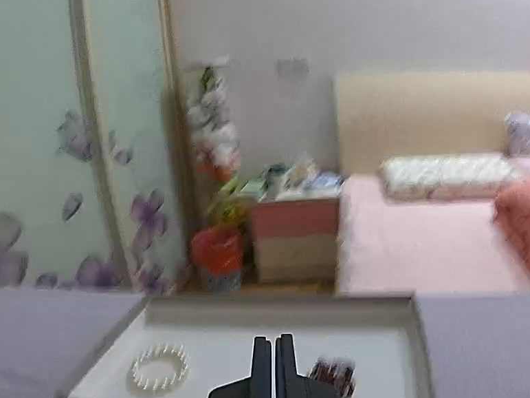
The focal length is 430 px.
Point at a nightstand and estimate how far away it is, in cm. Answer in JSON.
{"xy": [294, 228], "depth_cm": 213.4}
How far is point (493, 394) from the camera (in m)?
0.327
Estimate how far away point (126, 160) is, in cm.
181.8
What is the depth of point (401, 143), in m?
2.147
